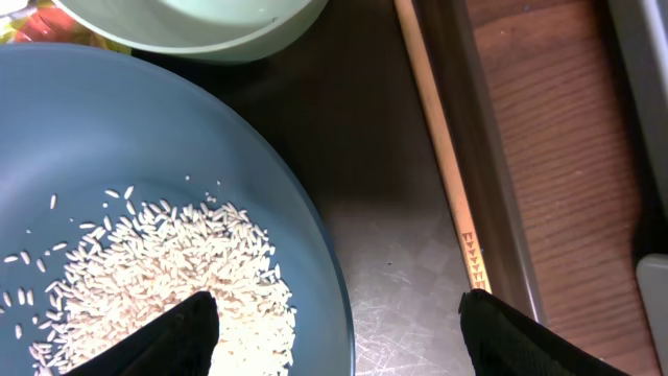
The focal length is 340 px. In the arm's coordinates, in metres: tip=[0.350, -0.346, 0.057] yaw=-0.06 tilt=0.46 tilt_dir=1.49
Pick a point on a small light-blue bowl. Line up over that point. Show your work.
Small light-blue bowl: at (112, 125)
Spot straight below the gripper: (332, 278)
Gap right in the image ≈ -0.091 m
Gap up in the image ≈ 0.060 m
Image right, in the arm's axes = (cos(yaw), sin(yaw)) = (cos(-0.06), sin(-0.06)) = (0.998, -0.060)
Image up, in the arm's axes = (-sin(yaw), cos(yaw)) = (0.060, 0.998)
Move = gap right × image right + gap up × image up = -0.091 × (0.998, -0.060) + 0.060 × (0.060, 0.998) = (-0.087, 0.065) m
Goal = tip + move = (0.350, -0.346) + (-0.087, 0.065) = (0.263, -0.281) m
Distance to move = √((-0.087)² + 0.065²) = 0.109 m
Lined up before moving (within 0.02 m)? 0.109 ≥ 0.02, so no
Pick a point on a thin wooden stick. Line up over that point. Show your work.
Thin wooden stick: at (423, 72)
Spot straight below the gripper: (332, 278)
Gap right in the image ≈ 0.039 m
Gap up in the image ≈ 0.085 m
Image right, in the arm's axes = (cos(yaw), sin(yaw)) = (cos(-0.06), sin(-0.06)) = (0.998, -0.060)
Image up, in the arm's axes = (-sin(yaw), cos(yaw)) = (0.060, 0.998)
Move = gap right × image right + gap up × image up = 0.039 × (0.998, -0.060) + 0.085 × (0.060, 0.998) = (0.044, 0.082) m
Goal = tip + move = (0.350, -0.346) + (0.044, 0.082) = (0.394, -0.264) m
Distance to move = √(0.044² + 0.082²) = 0.093 m
Lined up before moving (within 0.02 m)? 0.093 ≥ 0.02, so no
